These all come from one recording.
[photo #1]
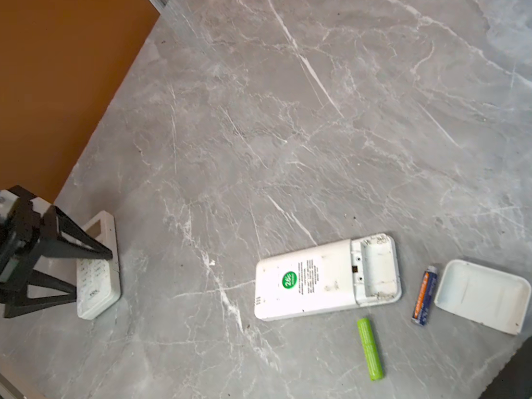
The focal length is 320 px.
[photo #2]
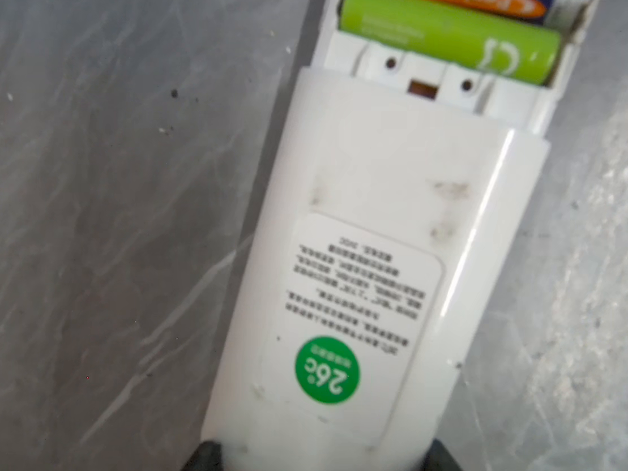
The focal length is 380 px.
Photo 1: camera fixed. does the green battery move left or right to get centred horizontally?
Left.
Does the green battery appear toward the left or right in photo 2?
Right.
